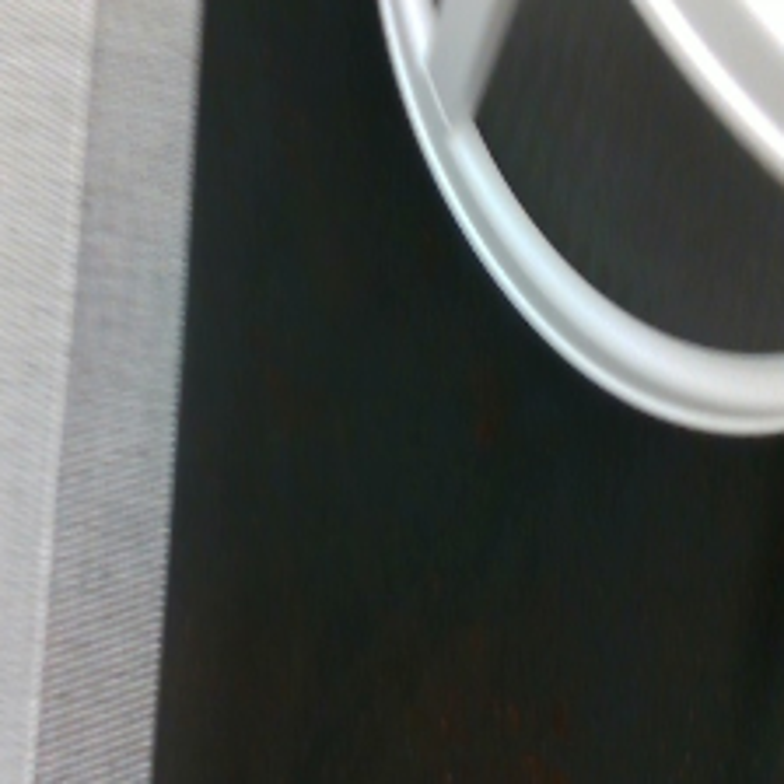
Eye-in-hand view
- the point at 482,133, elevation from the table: 1.7 centimeters
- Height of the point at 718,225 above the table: 2.0 centimeters
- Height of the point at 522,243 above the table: 2.1 centimeters
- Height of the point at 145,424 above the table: 0.0 centimeters
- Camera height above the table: 34.1 centimeters
